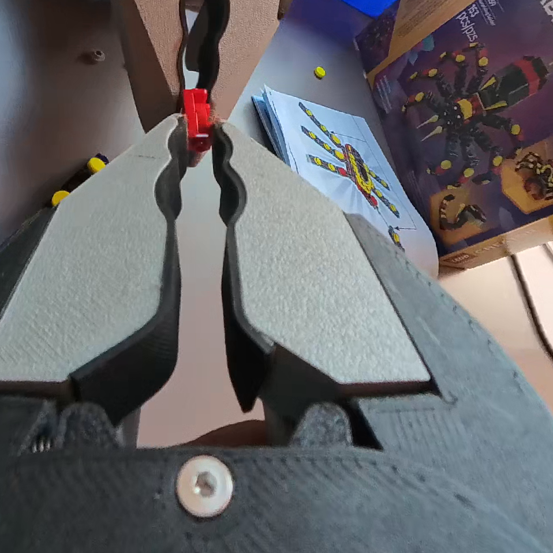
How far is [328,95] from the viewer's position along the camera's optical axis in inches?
12.91

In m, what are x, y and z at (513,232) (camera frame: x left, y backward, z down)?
(-0.130, -0.287, -0.029)

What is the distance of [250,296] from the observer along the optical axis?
0.262ft

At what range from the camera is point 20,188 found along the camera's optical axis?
0.571ft

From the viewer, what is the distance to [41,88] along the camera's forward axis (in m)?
0.190

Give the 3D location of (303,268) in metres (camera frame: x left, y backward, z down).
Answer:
(-0.004, -0.086, -0.002)

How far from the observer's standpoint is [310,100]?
0.311 metres

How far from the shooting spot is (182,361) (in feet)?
0.654

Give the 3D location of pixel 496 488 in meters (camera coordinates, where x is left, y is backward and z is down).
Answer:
(-0.024, -0.065, 0.023)

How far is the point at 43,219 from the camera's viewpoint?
0.284ft

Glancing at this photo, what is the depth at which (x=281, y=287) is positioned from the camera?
3.24 inches

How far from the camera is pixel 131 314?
0.074 meters
